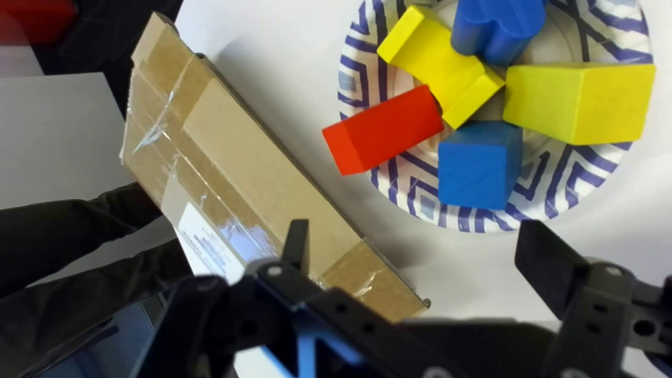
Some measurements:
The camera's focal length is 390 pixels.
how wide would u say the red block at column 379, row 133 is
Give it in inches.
1

